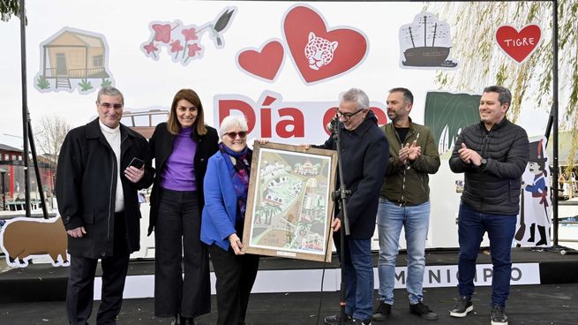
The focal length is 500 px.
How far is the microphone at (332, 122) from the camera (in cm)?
279.9
